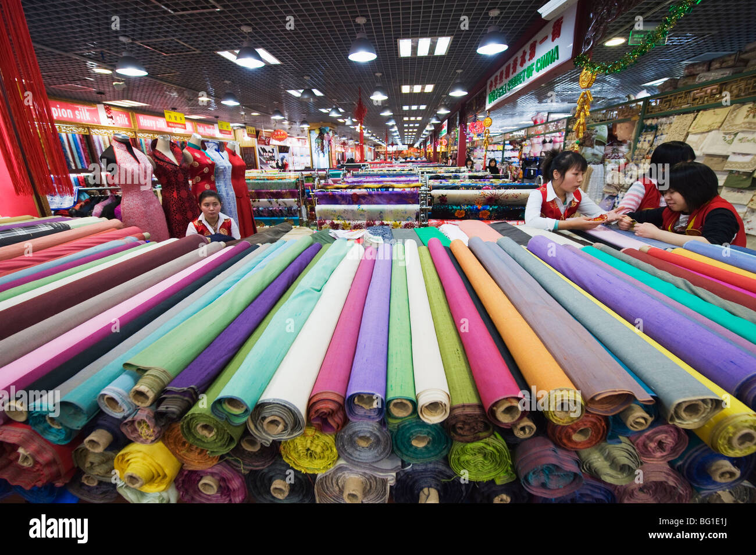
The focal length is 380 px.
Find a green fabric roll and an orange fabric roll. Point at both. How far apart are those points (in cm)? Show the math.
Green fabric roll: at (203, 412), depth ≈ 117.4 cm
Orange fabric roll: at (519, 335), depth ≈ 138.0 cm
Gap across the image ≈ 106.8 cm
Depth gap = 138.0 - 117.4 = 20.6 cm
Total distance = √(gap across the image² + depth gap²) = √(106.8² + 20.6²) = 108.8 cm
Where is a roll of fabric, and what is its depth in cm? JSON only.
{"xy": [627, 345], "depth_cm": 129.2}
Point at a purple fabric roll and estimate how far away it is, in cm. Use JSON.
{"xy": [227, 345], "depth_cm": 140.8}
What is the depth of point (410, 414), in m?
1.210
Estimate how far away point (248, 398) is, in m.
1.139
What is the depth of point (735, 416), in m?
1.048
